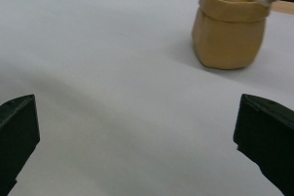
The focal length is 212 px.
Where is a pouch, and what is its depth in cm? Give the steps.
Position in the image: (231, 26)
Opposite edges: (196, 15), (263, 31)
Apparent size = sqrt((263 - 196)**2 + (31 - 15)**2) = 69 px
Actual size ~ 6.9 cm
Distance from the camera = focal length * actual size / apparent size = 212 * 6.9 / 69 = 21.2 cm
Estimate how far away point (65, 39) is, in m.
0.32
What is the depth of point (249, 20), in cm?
20.1
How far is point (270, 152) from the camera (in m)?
0.08
